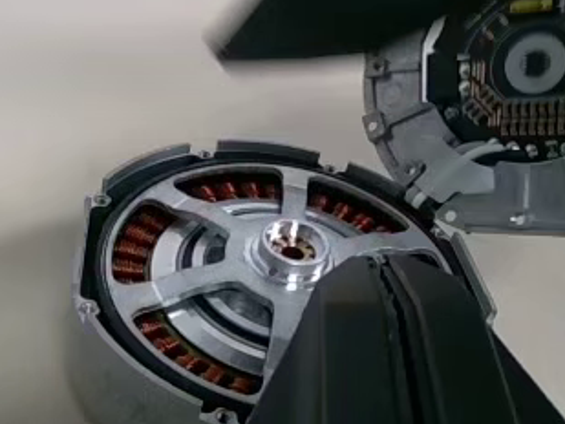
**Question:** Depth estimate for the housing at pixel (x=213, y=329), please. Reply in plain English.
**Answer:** Maybe 5.3 inches.

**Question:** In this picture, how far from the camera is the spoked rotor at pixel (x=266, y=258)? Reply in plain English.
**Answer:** Depth: 5.7 inches.

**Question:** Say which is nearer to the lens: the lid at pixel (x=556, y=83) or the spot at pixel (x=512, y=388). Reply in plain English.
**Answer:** The spot at pixel (x=512, y=388), it seems.

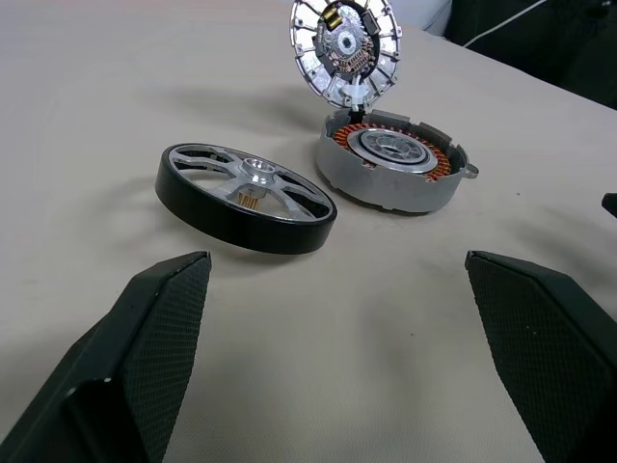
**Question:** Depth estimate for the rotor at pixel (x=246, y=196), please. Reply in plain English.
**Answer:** Maybe 6.8 inches.

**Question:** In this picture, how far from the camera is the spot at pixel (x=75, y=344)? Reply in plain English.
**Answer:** Depth: 2.5 inches.

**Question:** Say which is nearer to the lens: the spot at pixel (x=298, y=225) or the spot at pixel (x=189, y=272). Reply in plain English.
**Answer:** The spot at pixel (x=189, y=272), it seems.

